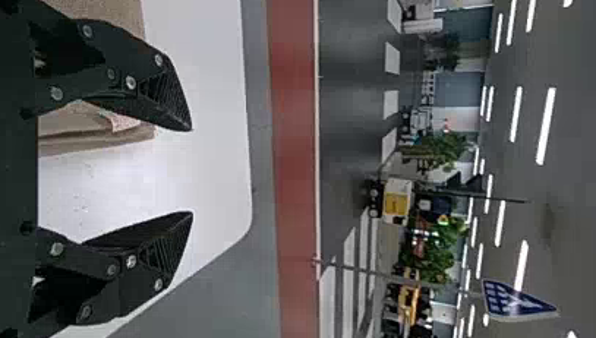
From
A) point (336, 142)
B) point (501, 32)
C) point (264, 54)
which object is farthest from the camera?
point (501, 32)

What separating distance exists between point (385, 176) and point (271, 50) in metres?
4.700

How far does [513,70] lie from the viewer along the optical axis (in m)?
8.147

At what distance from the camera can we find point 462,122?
1412.7cm

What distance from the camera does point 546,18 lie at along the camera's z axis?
18.793ft

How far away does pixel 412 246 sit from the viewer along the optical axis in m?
10.874

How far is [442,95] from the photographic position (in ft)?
46.986

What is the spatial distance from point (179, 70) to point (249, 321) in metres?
2.240

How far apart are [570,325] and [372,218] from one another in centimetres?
315.2

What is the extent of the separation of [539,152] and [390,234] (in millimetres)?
3984

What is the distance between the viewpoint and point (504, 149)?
8311mm

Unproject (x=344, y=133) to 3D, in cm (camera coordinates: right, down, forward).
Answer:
(60.3, -45.3, 409.2)

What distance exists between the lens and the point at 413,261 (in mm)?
9895

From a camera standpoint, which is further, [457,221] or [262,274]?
[457,221]

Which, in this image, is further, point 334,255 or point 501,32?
point 501,32

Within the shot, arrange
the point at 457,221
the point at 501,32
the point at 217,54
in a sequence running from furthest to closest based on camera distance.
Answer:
the point at 457,221
the point at 501,32
the point at 217,54

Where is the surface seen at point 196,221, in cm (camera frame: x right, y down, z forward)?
(-13.5, 7.0, 42.5)

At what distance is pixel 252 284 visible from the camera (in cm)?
223.8

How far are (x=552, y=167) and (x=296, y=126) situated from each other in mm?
4451

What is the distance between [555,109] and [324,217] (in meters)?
4.216

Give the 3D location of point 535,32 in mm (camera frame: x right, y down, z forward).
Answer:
(4845, -2785, 6359)

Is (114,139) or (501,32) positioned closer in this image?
(114,139)

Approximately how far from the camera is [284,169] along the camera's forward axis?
2.574m
